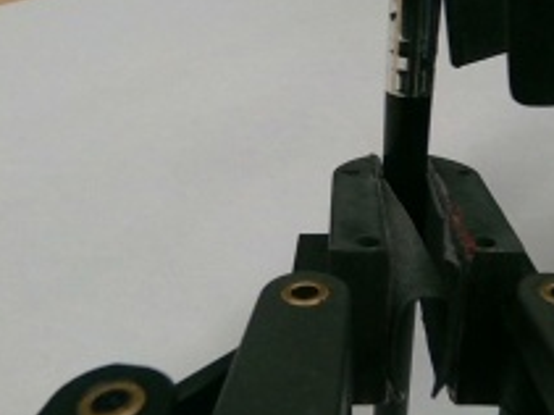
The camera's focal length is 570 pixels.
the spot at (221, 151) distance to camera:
0.28 metres
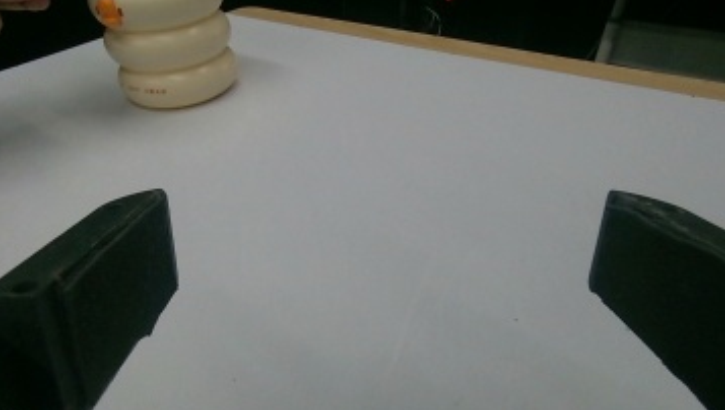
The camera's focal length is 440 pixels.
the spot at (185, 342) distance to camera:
0.19 metres
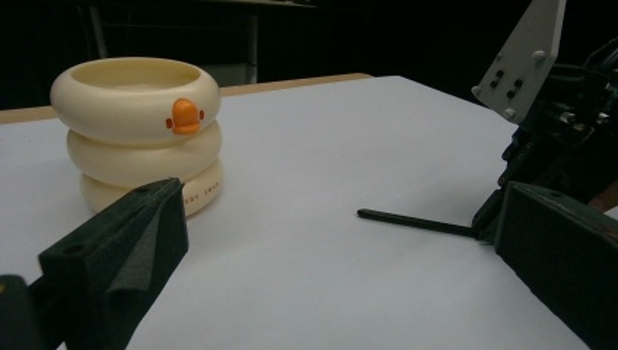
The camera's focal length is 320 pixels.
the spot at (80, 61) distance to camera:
1.37 metres
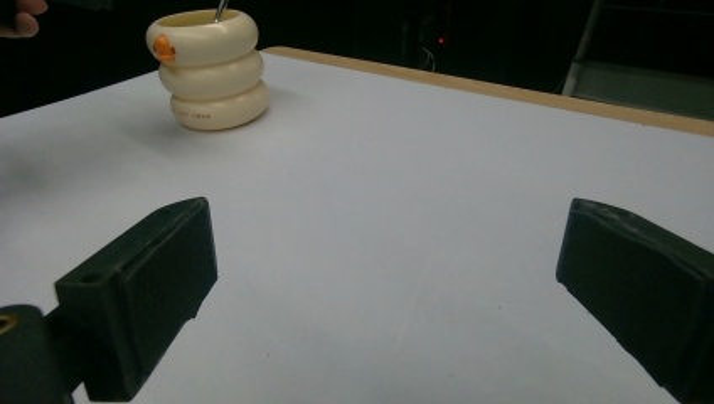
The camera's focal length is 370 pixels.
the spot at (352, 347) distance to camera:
0.18 metres
